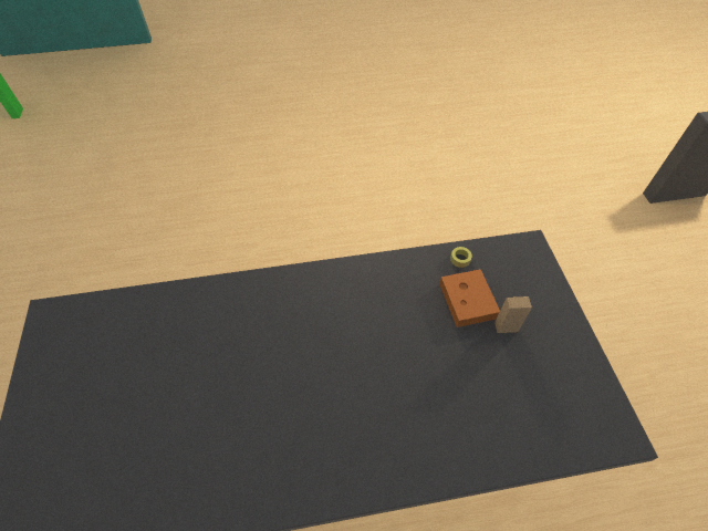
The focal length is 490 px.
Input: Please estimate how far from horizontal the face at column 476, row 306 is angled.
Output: 0°
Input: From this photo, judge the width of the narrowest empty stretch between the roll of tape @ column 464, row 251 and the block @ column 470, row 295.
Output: 3.3 centimetres
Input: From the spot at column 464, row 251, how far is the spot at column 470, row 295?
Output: 13.7 centimetres
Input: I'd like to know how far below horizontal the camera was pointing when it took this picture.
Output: 54°
